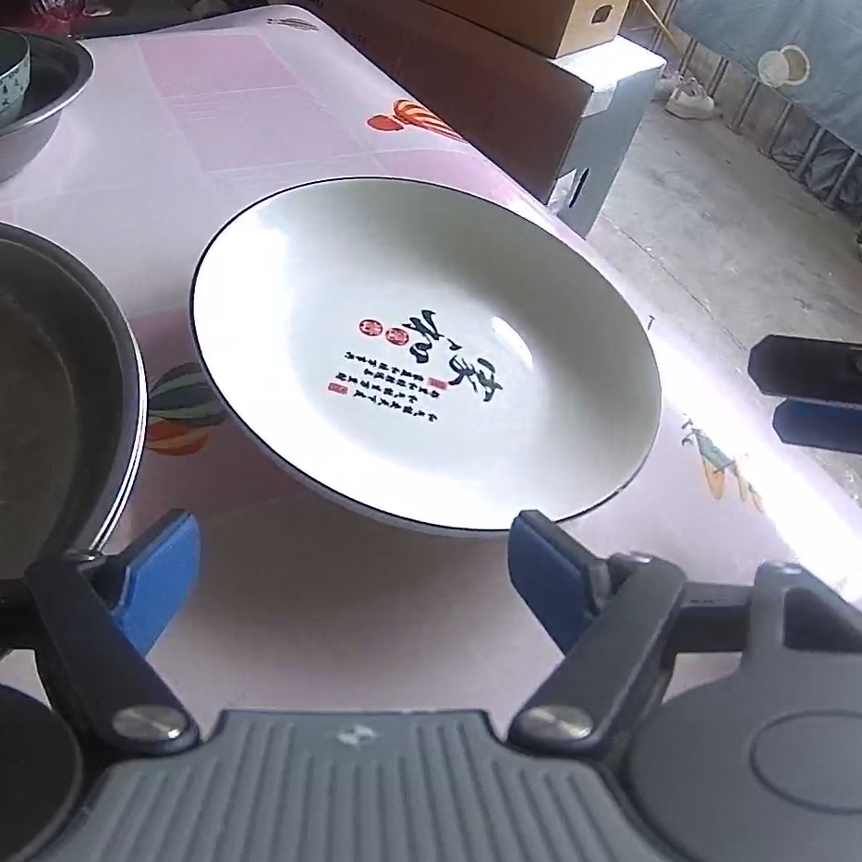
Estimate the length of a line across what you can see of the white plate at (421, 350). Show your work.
Physical span ≈ 18.2 cm
Opposite edges: (199, 262), (648, 449)
Span in pixels = sqrt((648 - 199)^2 + (449 - 262)^2) = 486 px
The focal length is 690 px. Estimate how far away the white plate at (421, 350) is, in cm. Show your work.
Distance from the camera = focal length * physical span / span in pixels = 690 * 18.2 / 486 = 25.8 cm
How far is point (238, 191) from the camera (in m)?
0.352
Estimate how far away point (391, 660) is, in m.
0.196
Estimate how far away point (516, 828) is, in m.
0.046
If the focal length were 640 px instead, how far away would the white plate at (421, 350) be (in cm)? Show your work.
Distance from the camera = focal length * physical span / span in pixels = 640 * 18.2 / 486 = 24.0 cm
